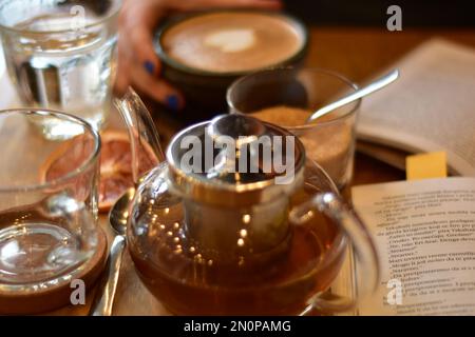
Q: Depth reading at the clear drinking glass near (298, 105)? No need to be exact.
A: Around 77 centimetres.
Q: Roughly how far is the teaspoon on table near (113, 257) from the ceramic bowl of cappuccino near (225, 53) in the actual scene? No need to be exact.
A: Around 21 centimetres.
Q: The teaspoon on table near (113, 257) is it farther from camera than the ceramic bowl of cappuccino near (225, 53)?
A: No.
Q: How far away does the yellow sticky note near (426, 165) sit from the point where this was shot? No need to be exact.
A: Around 73 centimetres.
